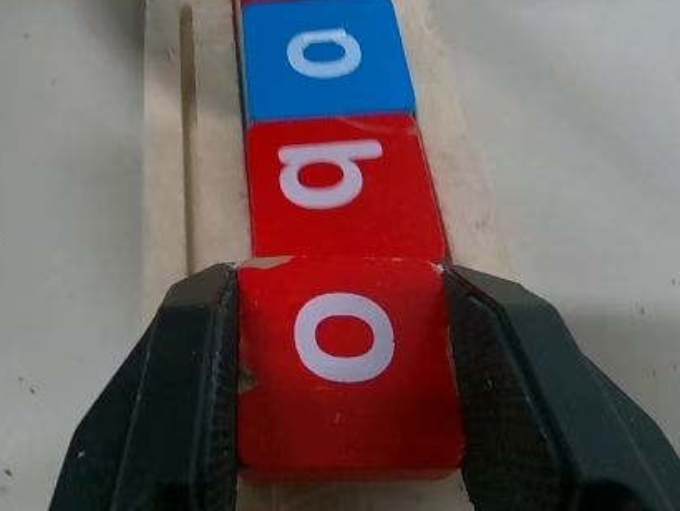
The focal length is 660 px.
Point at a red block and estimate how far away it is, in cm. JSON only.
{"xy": [347, 397], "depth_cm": 8.4}
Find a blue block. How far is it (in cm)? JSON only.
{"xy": [322, 57], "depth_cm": 12.0}
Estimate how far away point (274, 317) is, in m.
0.090
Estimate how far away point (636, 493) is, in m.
0.057
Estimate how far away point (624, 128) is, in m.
0.126
